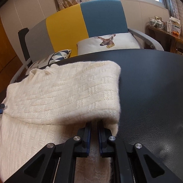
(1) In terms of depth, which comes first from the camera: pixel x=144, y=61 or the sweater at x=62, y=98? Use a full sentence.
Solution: Of pixel x=144, y=61 and the sweater at x=62, y=98, nearest the camera position is the sweater at x=62, y=98.
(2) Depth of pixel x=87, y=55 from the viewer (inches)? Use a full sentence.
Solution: Along the camera's viewing axis, pixel x=87, y=55 is 12.3in out.
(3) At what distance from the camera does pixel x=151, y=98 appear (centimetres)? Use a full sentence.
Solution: Seen from the camera, pixel x=151, y=98 lies at a depth of 13.8cm.
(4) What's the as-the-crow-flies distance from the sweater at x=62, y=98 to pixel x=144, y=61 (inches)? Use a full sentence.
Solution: The real-world distance between the sweater at x=62, y=98 and pixel x=144, y=61 is approximately 9.8in.
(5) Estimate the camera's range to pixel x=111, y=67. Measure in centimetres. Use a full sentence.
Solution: Relative to the camera, pixel x=111, y=67 sits at a depth of 16.5cm.
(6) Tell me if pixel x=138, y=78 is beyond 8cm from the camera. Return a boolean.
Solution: true
